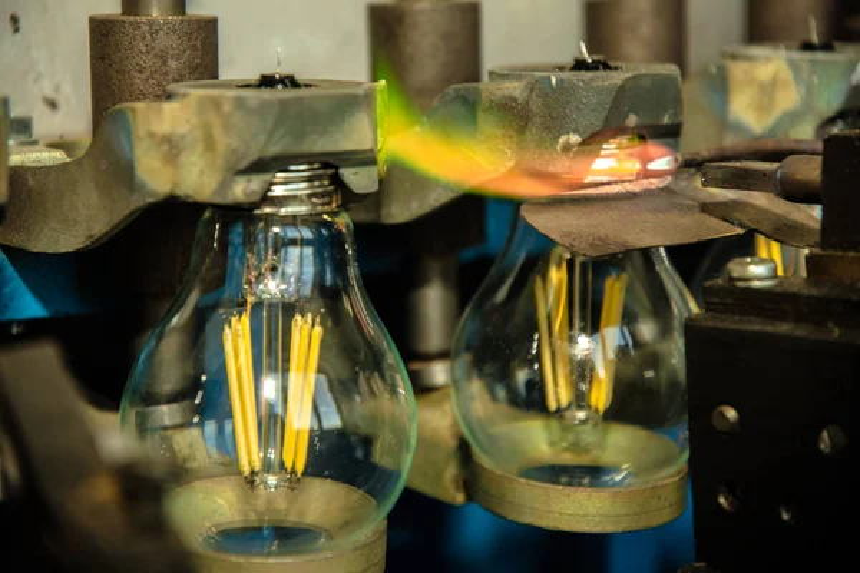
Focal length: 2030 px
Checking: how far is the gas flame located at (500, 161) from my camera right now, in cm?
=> approximately 43.5 cm
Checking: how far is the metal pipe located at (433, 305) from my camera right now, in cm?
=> approximately 51.5 cm
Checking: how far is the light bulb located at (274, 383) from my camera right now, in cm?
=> approximately 39.6 cm
